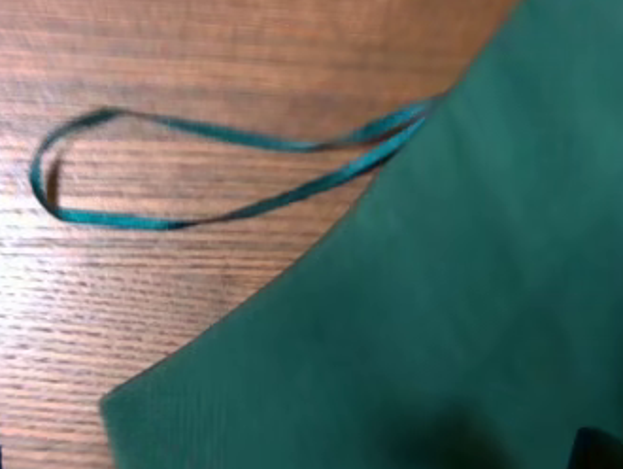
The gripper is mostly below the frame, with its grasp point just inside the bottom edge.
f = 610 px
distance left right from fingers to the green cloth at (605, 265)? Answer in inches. The side-to-side move that centers the gripper on the green cloth at (605, 265) is 3.1 in right.
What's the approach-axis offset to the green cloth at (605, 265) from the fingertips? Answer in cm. Counting only the direction the gripper points, the green cloth at (605, 265) is ahead of the jaw tips by 6.2 cm.
